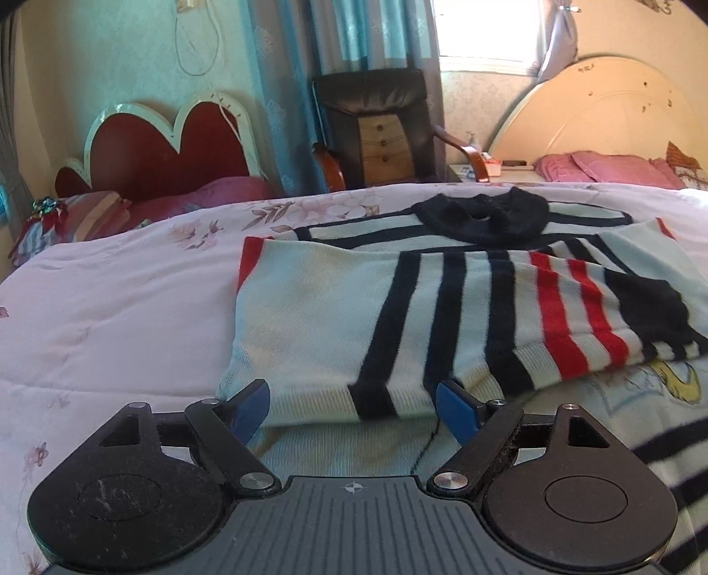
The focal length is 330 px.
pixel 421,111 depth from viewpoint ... 114.1 centimeters
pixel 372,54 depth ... 107.7 centimeters
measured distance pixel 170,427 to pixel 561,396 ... 19.4 centimeters
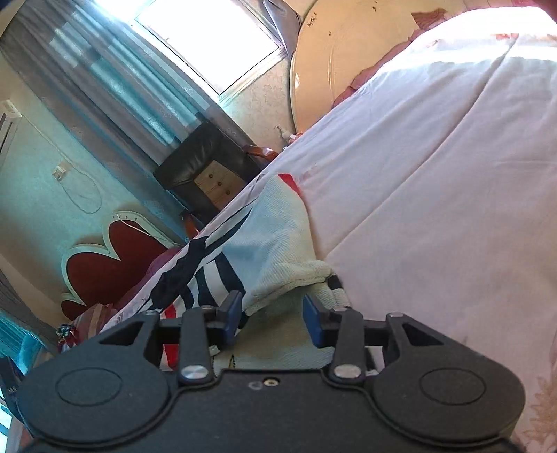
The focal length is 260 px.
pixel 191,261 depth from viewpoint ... 39.9 centimeters
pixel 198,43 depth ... 120.8 centimeters
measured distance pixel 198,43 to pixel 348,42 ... 94.1 centimeters
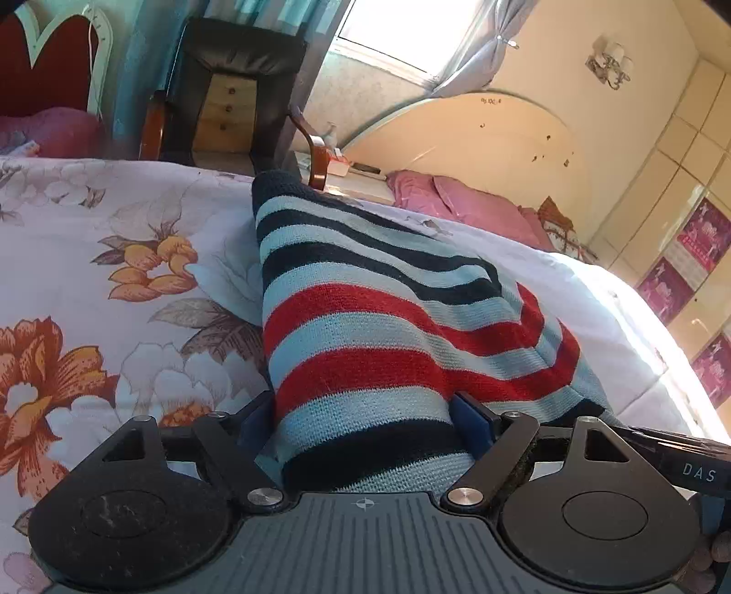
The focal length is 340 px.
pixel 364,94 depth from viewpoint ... 127.7 centimeters
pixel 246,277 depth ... 20.3 centimeters
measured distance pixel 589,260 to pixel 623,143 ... 95.1 centimeters
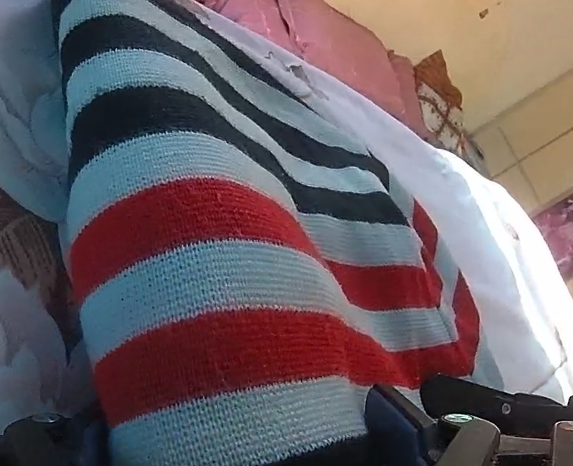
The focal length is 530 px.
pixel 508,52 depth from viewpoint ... 225.0 centimeters
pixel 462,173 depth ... 63.5 centimeters
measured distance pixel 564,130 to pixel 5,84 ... 292.7 centimeters
